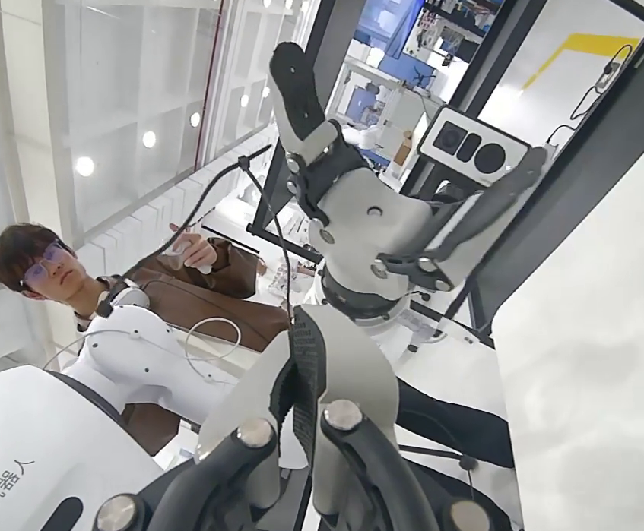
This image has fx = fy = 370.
1. whats closer to the camera the spot at (639,361) or the spot at (329,193)
The spot at (329,193).
2. So how far is the spot at (639,361) from the spot at (572,256)?
approx 17.8cm
3. Is it the spot at (542,3) or the spot at (251,0) that's farther from the camera?
Probably the spot at (251,0).
4. Say the depth of the spot at (572,256).
44.4cm from the camera.
5. Depth reading at the spot at (182,178)?
The camera is 478.1cm from the spot at (182,178).
